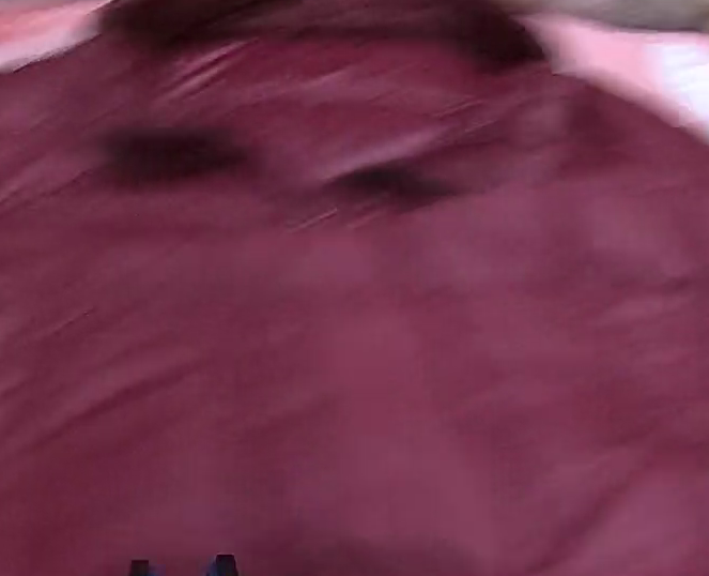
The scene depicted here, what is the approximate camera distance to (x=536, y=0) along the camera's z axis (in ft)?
1.414

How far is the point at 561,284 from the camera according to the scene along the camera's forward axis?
21.7cm

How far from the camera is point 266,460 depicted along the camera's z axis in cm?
16.6

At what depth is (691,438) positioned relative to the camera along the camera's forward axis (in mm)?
173

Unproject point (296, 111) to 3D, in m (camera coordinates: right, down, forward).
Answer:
(-0.023, -0.080, 0.292)

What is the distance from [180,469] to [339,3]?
0.851ft

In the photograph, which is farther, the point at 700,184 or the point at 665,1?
the point at 665,1

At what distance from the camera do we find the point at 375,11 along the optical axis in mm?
325

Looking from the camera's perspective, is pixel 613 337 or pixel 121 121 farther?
pixel 121 121

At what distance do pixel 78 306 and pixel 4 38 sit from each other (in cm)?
33.3

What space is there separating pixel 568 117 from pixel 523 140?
50mm

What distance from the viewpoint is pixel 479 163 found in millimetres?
242

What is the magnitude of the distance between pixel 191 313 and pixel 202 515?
2.99 inches

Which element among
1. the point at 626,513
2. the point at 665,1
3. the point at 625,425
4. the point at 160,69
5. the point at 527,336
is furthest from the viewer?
the point at 665,1

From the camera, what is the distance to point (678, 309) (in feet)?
0.688

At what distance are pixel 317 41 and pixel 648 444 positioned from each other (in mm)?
249

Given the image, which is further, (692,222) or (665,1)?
(665,1)

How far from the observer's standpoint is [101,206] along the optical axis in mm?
254

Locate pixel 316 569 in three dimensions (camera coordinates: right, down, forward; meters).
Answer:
(-0.007, 0.064, 0.142)

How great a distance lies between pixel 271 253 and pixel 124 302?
5.4 centimetres

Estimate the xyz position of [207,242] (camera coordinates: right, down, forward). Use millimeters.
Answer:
(-52, -17, 236)

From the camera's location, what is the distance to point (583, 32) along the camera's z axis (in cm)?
41.7

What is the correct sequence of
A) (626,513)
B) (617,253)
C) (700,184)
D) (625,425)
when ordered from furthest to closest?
(700,184) → (617,253) → (625,425) → (626,513)
